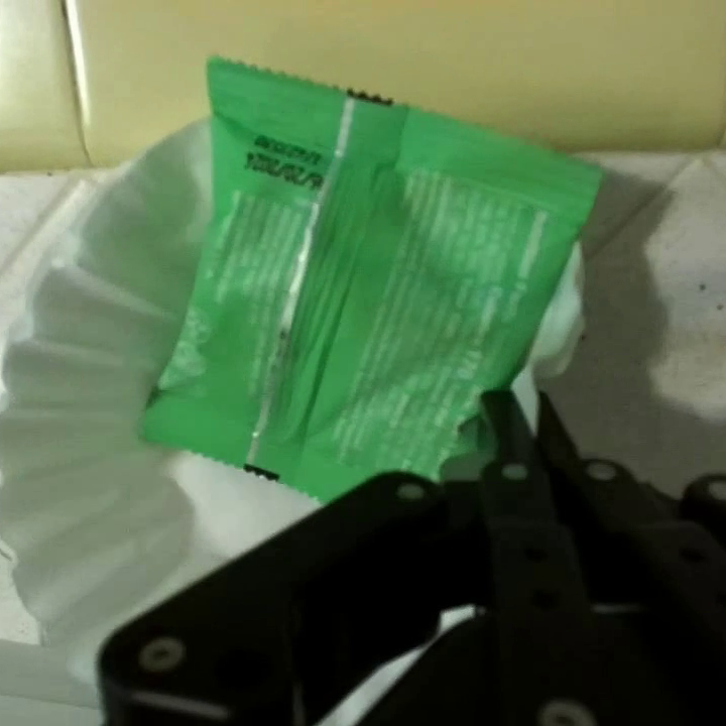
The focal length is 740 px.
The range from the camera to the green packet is 17 centimetres.
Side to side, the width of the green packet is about 8 centimetres.
